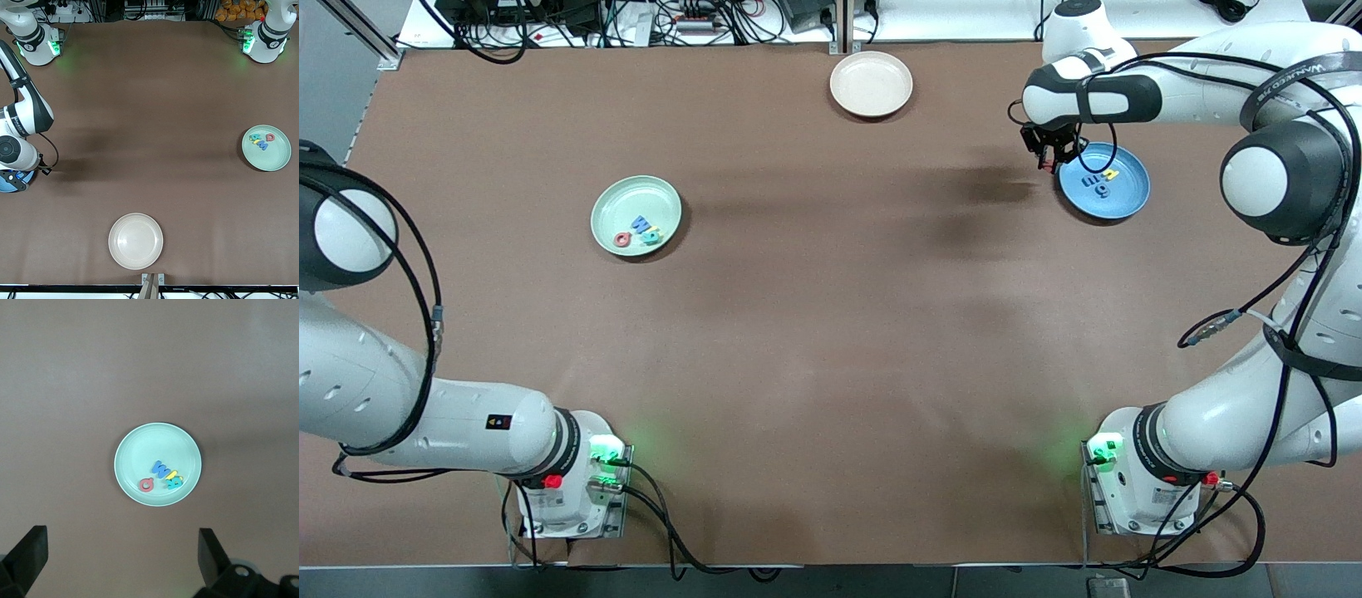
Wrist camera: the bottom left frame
How far from the tips of my gripper is the green plate at pixel column 137, row 454?
A) 65.5 cm
B) 44.3 cm
B)
